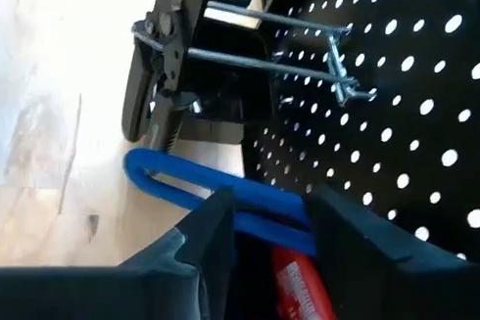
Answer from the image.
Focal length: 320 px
<question>What's the spacing between the jaw tips and the thin silver rod located at [326, 29]? Report lengths in cm. Number only.</question>
<answer>13.9</answer>
